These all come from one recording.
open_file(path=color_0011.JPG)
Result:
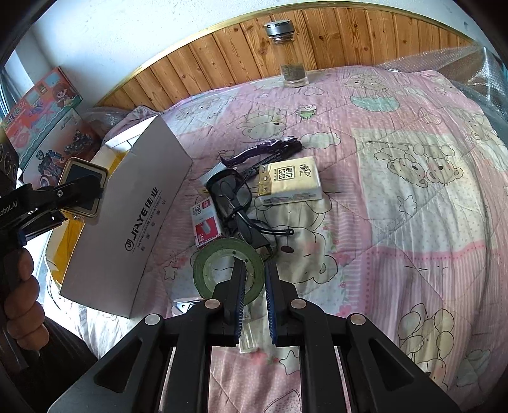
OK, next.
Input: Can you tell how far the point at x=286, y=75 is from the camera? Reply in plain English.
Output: From the lens, the point at x=286, y=75 is about 40.1 cm away.
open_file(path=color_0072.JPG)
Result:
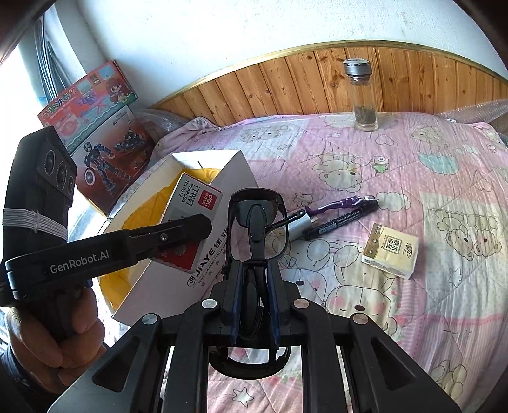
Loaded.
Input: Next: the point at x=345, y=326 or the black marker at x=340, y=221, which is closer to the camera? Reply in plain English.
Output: From the camera's viewpoint, the closer of the point at x=345, y=326 and the black marker at x=340, y=221 is the point at x=345, y=326.
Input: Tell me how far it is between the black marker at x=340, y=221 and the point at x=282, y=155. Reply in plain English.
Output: The distance of the black marker at x=340, y=221 from the point at x=282, y=155 is about 24.5 cm.
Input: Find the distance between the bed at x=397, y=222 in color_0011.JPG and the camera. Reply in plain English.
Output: From the lens, the bed at x=397, y=222 in color_0011.JPG is about 17.4 cm away.
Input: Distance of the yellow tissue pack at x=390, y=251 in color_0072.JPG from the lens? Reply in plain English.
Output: The yellow tissue pack at x=390, y=251 in color_0072.JPG is at a depth of 19.7 cm.
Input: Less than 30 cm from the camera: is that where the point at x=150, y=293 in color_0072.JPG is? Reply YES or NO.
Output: YES
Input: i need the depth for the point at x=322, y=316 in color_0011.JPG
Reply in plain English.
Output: The scene depth at the point at x=322, y=316 in color_0011.JPG is 6.8 cm.
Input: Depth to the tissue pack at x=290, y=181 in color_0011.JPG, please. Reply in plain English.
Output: The distance between the lens and the tissue pack at x=290, y=181 in color_0011.JPG is 22.1 cm.
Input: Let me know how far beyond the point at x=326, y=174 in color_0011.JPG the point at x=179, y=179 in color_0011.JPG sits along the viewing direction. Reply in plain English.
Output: Along the depth axis, the point at x=179, y=179 in color_0011.JPG lies beyond the point at x=326, y=174 in color_0011.JPG by 9.1 cm.
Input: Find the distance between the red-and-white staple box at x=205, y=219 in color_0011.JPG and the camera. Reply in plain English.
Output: The photo places the red-and-white staple box at x=205, y=219 in color_0011.JPG at a depth of 24.8 cm.
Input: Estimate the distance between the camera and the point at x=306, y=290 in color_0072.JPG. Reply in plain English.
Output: The z-distance from the camera to the point at x=306, y=290 in color_0072.JPG is 24.0 cm.
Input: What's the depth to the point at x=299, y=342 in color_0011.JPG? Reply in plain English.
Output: The point at x=299, y=342 in color_0011.JPG has a depth from the camera of 6.5 cm.
